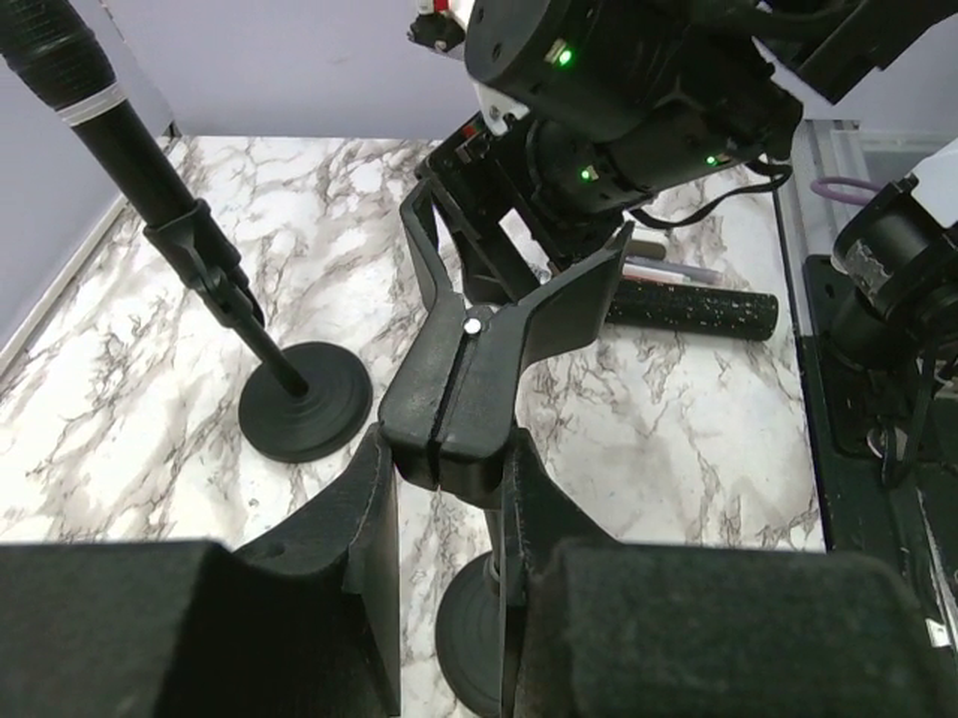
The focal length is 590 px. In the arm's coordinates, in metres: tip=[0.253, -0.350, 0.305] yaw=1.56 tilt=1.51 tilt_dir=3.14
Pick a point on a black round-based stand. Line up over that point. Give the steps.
Black round-based stand: pixel (294, 430)
Spot straight below the gripper: (457, 440)
Offset right in the picture ≈ -0.176 m
Offset up in the picture ≈ 0.165 m
Picture right, in the arm's axes = (cos(yaw), sin(yaw)) = (cos(1.56), sin(1.56)) = (0.011, 1.000)
Picture up, in the arm's axes = (-sin(yaw), cos(yaw)) = (-1.000, 0.011)
Move = offset right * picture right + offset up * picture up = -0.176 * (0.011, 1.000) + 0.165 * (-1.000, 0.011) = (-0.167, -0.174) m
New position = tip + move = (0.253, -0.350) + (-0.167, -0.174) = (0.086, -0.524) m
Length of the move = sqrt((-0.167)^2 + (-0.174)^2) = 0.241 m
Lined up already (within 0.02 m)? 0.241 >= 0.02, so no
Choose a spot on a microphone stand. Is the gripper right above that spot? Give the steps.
Microphone stand: pixel (307, 397)
Spot straight below the gripper: (457, 440)
Offset right in the picture ≈ -0.168 m
Offset up in the picture ≈ 0.193 m
Picture right, in the arm's axes = (cos(yaw), sin(yaw)) = (cos(1.56), sin(1.56)) = (0.011, 1.000)
Picture up, in the arm's axes = (-sin(yaw), cos(yaw)) = (-1.000, 0.011)
Move = offset right * picture right + offset up * picture up = -0.168 * (0.011, 1.000) + 0.193 * (-1.000, 0.011) = (-0.195, -0.166) m
New position = tip + move = (0.253, -0.350) + (-0.195, -0.166) = (0.058, -0.516) m
Length of the move = sqrt((-0.195)^2 + (-0.166)^2) = 0.256 m
Lined up (within 0.02 m)? 0.256 >= 0.02, so no
